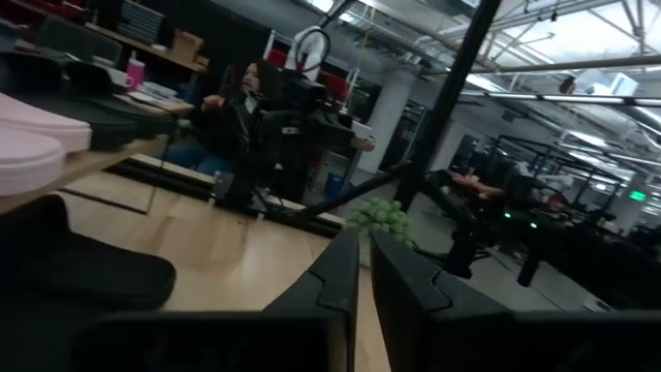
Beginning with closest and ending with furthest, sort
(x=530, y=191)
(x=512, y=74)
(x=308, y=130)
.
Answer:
(x=308, y=130), (x=530, y=191), (x=512, y=74)

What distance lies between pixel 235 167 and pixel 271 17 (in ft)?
15.043

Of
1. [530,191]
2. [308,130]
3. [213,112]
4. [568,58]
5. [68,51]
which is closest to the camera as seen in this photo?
[308,130]

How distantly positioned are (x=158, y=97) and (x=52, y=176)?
2.175 meters

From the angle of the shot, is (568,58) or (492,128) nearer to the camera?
(568,58)

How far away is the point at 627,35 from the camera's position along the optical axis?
310.6cm

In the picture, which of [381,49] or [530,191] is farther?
[381,49]

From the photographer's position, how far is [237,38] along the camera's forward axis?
4.083 m

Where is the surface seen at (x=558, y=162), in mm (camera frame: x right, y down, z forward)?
(3052, -359, 4487)

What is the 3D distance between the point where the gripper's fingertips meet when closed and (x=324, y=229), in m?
0.696

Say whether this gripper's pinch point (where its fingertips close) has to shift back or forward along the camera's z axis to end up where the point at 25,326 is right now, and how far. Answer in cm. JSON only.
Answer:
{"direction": "forward", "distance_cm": 16.0}

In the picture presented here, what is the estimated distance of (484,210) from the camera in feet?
2.633

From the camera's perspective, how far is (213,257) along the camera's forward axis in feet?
1.706

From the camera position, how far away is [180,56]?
3742 mm

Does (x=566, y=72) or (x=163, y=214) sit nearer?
(x=163, y=214)

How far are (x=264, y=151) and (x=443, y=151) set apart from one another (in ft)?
14.407

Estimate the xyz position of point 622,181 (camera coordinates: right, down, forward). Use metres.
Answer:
(3.600, -0.099, 4.111)

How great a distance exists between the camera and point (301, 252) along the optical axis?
666mm

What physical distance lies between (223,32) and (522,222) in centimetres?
419.4

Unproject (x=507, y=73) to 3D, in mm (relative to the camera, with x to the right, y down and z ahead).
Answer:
(2333, -1541, 4429)

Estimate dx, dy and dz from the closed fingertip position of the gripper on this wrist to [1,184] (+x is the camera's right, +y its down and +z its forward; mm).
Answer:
(-217, -22, 97)

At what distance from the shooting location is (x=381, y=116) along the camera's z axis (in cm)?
496.2

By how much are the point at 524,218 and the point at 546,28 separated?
372.6 centimetres

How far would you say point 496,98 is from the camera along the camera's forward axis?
180.10 inches

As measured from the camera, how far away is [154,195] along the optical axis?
64.8cm

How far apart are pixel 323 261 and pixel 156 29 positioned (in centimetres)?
418.4

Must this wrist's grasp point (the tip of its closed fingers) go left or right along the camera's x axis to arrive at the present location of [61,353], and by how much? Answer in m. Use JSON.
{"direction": "left", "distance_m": 0.222}
